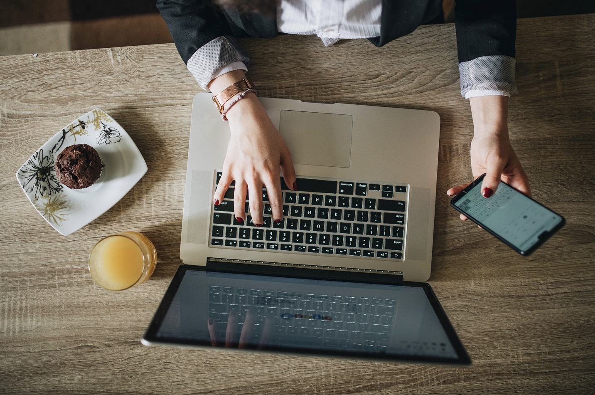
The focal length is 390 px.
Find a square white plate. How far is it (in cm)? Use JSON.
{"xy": [89, 198], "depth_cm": 56.0}
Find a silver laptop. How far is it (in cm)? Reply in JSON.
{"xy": [331, 193], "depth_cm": 54.4}
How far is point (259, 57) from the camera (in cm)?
57.2
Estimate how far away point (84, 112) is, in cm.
57.5
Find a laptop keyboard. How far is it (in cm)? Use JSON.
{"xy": [321, 220], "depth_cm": 54.5}
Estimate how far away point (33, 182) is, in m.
0.553
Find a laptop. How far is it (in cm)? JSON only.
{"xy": [315, 241], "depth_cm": 54.5}
